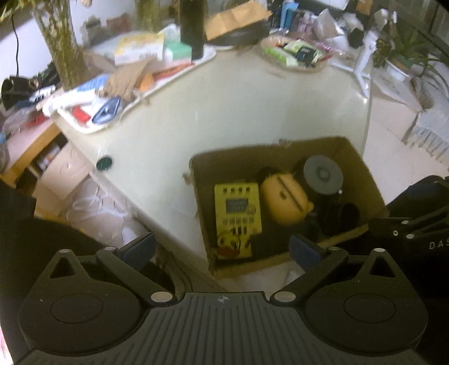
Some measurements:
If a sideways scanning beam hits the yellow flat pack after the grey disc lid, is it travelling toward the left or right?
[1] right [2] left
2
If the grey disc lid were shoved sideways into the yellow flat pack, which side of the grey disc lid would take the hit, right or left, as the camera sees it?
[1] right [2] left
2
